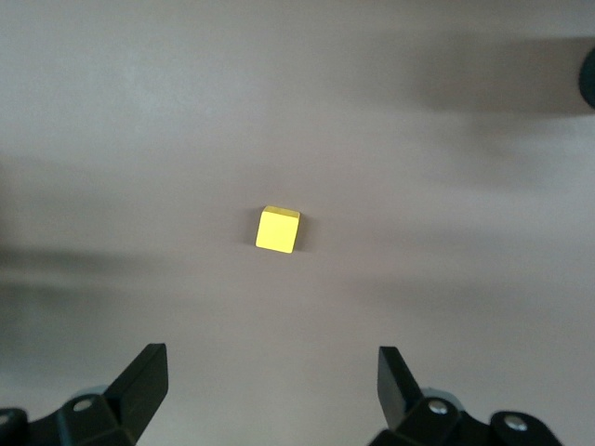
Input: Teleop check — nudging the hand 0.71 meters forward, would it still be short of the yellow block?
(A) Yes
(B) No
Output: B
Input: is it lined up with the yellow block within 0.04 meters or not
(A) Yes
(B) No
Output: A
